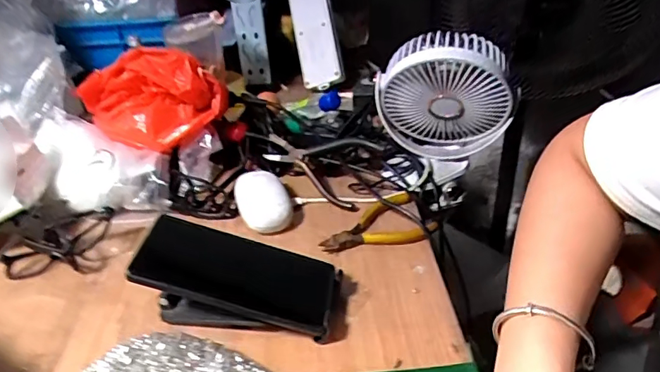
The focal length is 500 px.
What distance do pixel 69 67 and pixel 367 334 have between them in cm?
71.7

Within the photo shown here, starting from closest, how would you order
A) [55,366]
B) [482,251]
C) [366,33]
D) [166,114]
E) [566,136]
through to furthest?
[566,136] → [55,366] → [166,114] → [482,251] → [366,33]

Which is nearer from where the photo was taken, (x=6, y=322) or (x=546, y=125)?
(x=6, y=322)

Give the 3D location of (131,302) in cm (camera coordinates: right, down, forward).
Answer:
(-18.0, 10.5, 45.2)

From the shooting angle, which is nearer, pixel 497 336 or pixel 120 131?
pixel 497 336

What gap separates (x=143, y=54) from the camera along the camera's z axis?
58.5cm

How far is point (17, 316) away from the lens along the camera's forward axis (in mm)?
453

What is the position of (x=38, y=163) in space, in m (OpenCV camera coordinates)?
(-0.323, -0.025, 0.552)

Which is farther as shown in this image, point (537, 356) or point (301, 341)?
point (301, 341)

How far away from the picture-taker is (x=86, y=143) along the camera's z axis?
0.60 meters

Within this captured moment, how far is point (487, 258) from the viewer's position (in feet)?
2.91

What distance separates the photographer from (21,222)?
542mm

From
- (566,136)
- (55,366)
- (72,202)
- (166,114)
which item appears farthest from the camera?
(166,114)

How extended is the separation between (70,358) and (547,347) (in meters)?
0.36

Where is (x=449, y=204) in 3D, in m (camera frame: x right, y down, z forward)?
(0.148, 0.023, 0.616)

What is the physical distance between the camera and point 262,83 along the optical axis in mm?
892

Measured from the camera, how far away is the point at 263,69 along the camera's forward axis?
2.836 feet

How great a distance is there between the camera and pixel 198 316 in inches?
16.66

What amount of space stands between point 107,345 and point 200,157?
26.0cm

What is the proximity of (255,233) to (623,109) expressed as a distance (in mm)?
353

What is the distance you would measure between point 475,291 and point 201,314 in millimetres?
528

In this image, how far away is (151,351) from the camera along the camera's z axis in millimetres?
365

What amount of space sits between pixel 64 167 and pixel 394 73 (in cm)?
39.3
